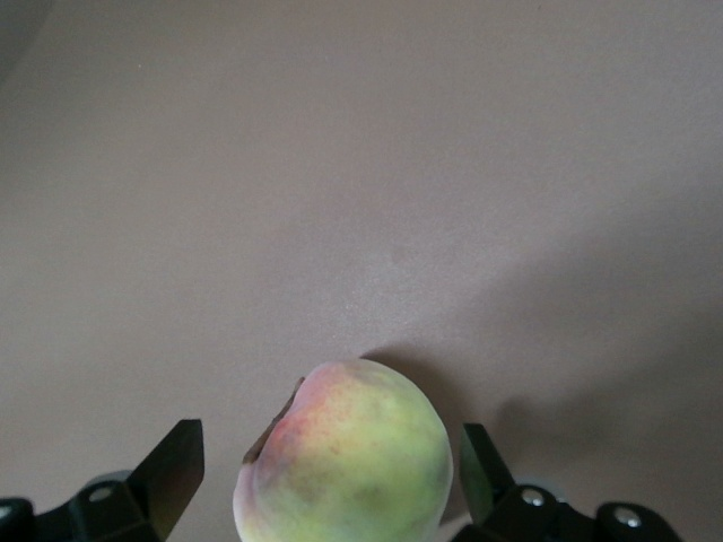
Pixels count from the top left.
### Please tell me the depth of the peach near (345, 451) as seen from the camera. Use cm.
It's about 13.6cm away.

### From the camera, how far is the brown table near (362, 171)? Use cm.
About 20.5cm.

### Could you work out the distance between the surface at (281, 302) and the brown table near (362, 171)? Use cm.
Approximately 7.5cm.

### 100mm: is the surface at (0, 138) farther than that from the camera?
Yes

